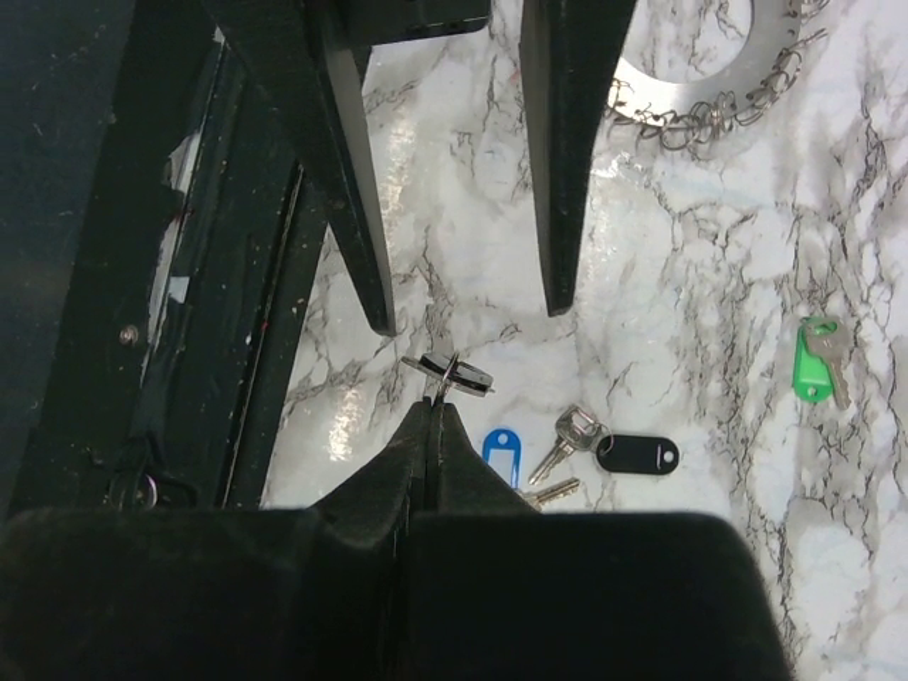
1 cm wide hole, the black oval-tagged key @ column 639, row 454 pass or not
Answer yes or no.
no
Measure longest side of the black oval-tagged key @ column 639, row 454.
~4.9 cm
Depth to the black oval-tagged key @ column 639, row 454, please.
~32.1 cm
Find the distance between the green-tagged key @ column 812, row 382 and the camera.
~31.8 cm
